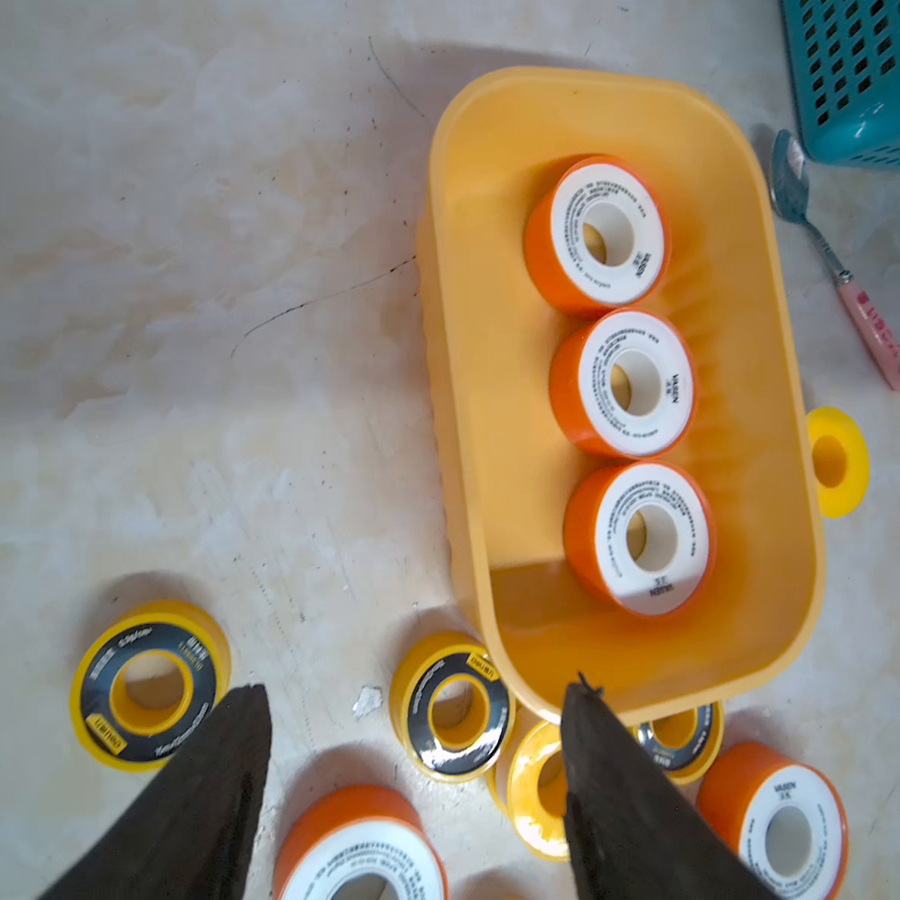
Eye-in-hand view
**Tell me how the hand must move, in its own frame, to be at the matching spool at (130, 729).**
left by 100 millimeters, then down by 85 millimeters, then forward by 57 millimeters

**Exercise: find the lateral displacement from the fingertips to the pink handle at (895, 367).**
right by 309 millimeters

**How far forward, along the gripper's axis, is the pink handle at (895, 367) from the tips of the jaws?**
237 millimeters

**left or right of the jaws: the black-faced yellow spool at (451, 701)**
right

